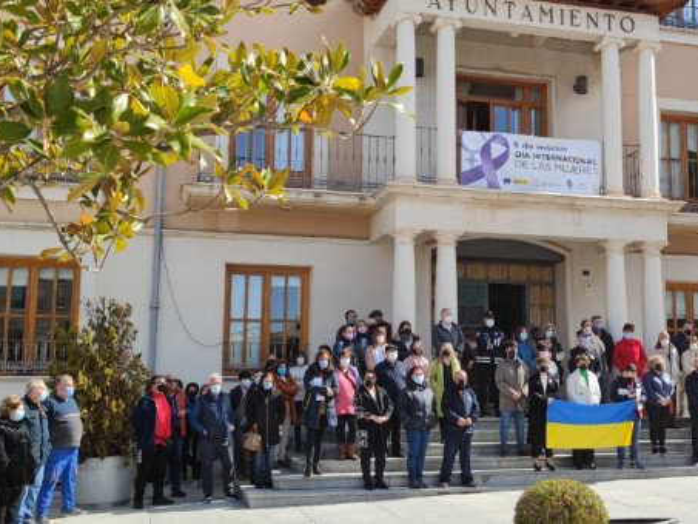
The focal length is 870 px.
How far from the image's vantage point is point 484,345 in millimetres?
14115

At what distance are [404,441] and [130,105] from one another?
9726 millimetres

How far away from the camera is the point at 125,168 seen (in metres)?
5.33

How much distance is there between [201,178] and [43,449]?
623 cm

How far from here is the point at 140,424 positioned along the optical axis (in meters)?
11.2

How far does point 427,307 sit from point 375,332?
2.93 m

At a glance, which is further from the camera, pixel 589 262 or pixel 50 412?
pixel 589 262

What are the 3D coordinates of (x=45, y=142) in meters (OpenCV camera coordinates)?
(-1.69, -0.67, 4.97)

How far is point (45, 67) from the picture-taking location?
5.32 meters

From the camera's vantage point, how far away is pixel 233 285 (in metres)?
15.5

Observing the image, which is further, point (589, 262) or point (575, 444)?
point (589, 262)

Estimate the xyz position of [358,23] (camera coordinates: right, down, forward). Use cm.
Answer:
(18, -442, 1618)

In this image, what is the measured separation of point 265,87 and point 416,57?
1119cm

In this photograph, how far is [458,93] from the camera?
16526 millimetres

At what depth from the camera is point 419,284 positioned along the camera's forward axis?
15817mm

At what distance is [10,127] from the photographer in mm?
3936

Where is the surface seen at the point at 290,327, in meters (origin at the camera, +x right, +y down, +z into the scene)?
(-1.03, 1.16, 15.56)

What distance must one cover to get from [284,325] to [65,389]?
5.33 m

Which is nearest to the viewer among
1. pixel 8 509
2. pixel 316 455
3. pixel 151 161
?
pixel 151 161

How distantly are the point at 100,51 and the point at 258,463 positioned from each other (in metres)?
7.60

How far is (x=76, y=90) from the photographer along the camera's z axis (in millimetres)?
4929

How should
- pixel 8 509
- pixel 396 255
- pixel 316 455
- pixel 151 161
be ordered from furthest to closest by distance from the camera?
1. pixel 396 255
2. pixel 316 455
3. pixel 8 509
4. pixel 151 161

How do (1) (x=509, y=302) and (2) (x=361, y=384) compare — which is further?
(1) (x=509, y=302)
